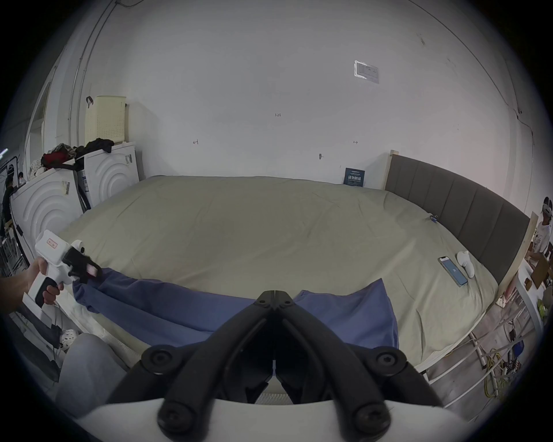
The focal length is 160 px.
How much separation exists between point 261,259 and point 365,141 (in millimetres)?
1234

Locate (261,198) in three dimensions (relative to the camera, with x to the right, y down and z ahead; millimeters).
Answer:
(-68, -101, 722)

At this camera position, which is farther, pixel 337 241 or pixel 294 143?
pixel 294 143

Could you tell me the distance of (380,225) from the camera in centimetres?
55.8

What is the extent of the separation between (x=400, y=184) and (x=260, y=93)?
1.180m

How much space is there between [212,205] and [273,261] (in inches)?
15.48

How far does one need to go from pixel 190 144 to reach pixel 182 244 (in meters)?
1.063

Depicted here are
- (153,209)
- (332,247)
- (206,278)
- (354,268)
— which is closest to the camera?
(206,278)

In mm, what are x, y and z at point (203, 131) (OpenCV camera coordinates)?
(-560, -692, 1057)

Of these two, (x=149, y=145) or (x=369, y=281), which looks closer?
(x=369, y=281)

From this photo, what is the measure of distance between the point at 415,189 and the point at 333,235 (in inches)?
30.64

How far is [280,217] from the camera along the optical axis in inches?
22.64

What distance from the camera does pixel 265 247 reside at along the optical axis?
0.425 metres

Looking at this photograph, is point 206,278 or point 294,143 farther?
point 294,143

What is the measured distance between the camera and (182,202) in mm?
644

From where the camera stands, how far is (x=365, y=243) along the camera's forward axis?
1.510 feet

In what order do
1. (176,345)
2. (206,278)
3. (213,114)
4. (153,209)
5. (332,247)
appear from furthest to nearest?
(213,114) → (153,209) → (332,247) → (206,278) → (176,345)

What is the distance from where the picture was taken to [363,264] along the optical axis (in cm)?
38.1

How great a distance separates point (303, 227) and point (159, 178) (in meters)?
1.161

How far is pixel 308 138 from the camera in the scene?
108.3 cm

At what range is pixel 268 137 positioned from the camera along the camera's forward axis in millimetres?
1089

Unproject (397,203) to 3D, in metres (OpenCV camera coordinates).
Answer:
(0.690, -0.102, 0.771)

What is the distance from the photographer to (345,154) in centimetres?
112.7
